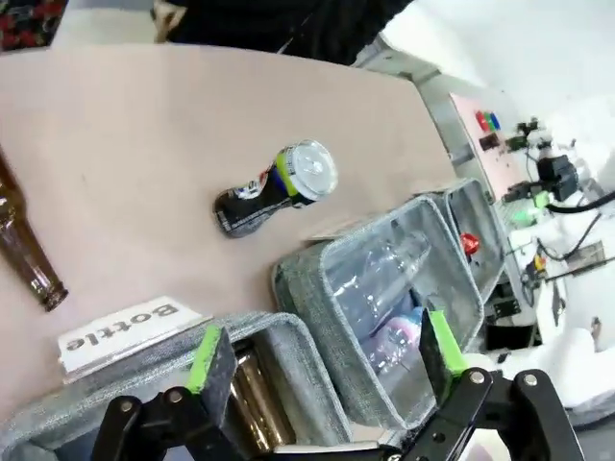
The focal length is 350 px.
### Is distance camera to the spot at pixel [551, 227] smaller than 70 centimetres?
No.

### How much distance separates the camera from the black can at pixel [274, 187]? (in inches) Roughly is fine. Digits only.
12

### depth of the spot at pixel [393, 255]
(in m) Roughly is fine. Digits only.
0.55

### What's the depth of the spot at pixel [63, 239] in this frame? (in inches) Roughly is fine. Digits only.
10

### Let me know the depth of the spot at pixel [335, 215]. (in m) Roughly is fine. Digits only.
0.50

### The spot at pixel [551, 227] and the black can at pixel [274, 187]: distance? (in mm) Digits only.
1761

